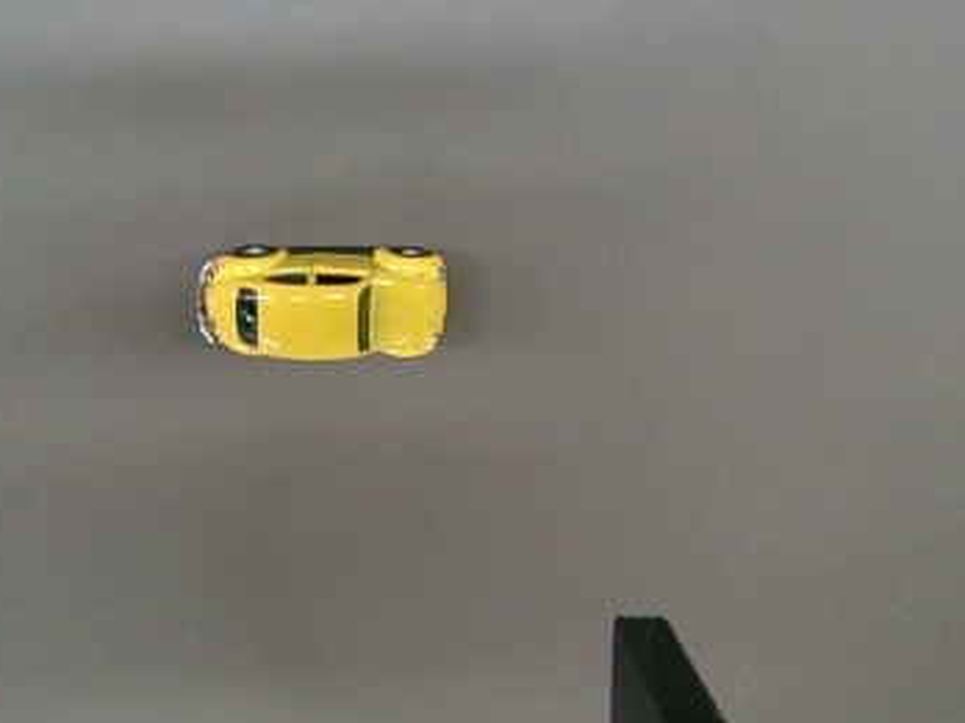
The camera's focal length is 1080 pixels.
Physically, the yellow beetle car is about 4.2 inches in length.
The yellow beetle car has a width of 1.9 inches.
